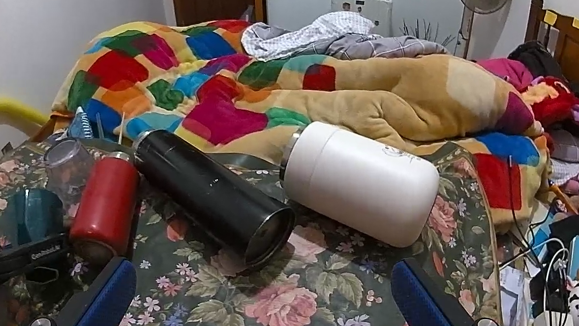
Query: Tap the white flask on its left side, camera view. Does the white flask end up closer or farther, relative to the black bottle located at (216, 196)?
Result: farther
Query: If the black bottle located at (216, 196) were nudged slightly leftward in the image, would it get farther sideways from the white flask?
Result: yes
